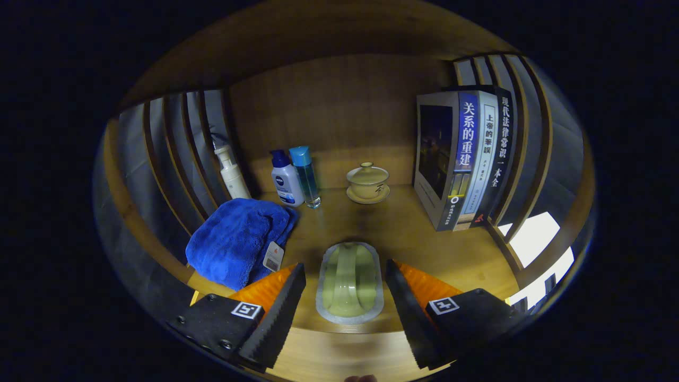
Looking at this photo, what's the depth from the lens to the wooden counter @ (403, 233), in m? Close to 0.278 m.
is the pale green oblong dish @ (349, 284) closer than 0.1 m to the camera No
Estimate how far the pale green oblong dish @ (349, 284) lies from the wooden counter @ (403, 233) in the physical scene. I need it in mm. Just about 162 mm.
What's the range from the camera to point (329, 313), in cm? The camera is 14.7 cm from point (329, 313).
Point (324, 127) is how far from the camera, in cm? The depth is 35.3 cm.
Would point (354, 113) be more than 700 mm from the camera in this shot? No
